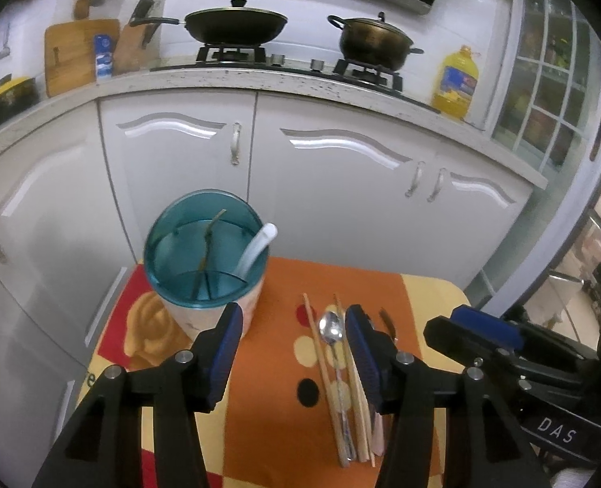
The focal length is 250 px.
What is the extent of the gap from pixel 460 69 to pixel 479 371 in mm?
1132

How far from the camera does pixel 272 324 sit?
1.015 ft

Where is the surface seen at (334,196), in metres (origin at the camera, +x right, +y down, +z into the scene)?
(0.087, -0.123, 0.634)

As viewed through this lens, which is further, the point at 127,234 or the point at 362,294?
the point at 127,234

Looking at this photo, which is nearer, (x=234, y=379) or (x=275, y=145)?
(x=234, y=379)

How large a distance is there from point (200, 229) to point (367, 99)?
1.381 ft

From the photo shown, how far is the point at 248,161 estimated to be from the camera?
0.575m

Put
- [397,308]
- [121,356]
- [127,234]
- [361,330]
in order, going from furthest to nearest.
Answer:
[127,234] > [397,308] > [121,356] > [361,330]

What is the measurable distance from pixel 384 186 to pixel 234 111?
0.407 m

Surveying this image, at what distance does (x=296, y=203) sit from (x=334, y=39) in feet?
2.522

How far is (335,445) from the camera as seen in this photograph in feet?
0.665

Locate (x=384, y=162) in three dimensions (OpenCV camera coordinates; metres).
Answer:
(0.204, -0.198, 0.561)

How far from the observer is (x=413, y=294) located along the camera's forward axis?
15.31 inches

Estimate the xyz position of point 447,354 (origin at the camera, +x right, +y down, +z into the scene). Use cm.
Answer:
(8.0, 5.9, 10.8)

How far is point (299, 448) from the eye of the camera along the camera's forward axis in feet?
0.645

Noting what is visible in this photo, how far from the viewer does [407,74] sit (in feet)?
2.710

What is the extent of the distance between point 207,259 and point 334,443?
0.802ft

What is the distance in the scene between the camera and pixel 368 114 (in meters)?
0.483

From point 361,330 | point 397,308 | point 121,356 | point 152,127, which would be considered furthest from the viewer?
point 152,127

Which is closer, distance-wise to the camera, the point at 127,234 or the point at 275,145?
the point at 275,145

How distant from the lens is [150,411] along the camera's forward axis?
18.9cm

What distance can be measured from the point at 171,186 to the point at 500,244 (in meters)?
1.180

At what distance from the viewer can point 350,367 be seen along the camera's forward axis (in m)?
0.275
